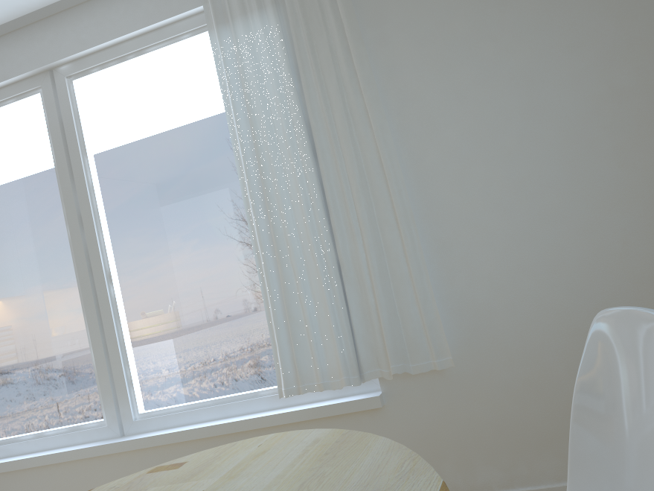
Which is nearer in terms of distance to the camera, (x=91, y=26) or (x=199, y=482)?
(x=199, y=482)

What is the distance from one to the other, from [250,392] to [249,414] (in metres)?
0.10

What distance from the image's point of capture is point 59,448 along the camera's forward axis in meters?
3.43

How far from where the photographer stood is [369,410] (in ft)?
9.46

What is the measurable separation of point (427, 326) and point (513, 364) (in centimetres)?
38

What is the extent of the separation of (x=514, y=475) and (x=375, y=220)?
1174mm

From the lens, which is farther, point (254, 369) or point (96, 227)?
point (96, 227)

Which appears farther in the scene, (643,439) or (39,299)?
(39,299)

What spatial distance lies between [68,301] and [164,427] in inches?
32.6

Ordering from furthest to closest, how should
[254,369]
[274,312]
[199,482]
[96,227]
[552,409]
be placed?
[96,227] > [254,369] > [274,312] > [552,409] > [199,482]

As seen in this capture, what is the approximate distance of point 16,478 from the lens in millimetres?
3444

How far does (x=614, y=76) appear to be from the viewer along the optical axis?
2552mm

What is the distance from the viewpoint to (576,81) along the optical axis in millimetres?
2595

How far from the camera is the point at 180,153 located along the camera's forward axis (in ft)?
10.6

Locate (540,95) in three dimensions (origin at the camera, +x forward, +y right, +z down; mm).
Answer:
(2637, 865, -605)

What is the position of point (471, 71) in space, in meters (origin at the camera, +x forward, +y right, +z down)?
(2.72, 0.60, -0.73)

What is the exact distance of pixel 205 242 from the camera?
10.5 ft

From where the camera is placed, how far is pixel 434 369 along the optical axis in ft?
8.89

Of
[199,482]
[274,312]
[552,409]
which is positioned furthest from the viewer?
[274,312]

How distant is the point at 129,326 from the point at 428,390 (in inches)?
60.2

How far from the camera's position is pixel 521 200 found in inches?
105

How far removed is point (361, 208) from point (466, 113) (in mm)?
588

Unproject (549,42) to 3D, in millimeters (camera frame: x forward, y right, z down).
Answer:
(2620, 899, -821)
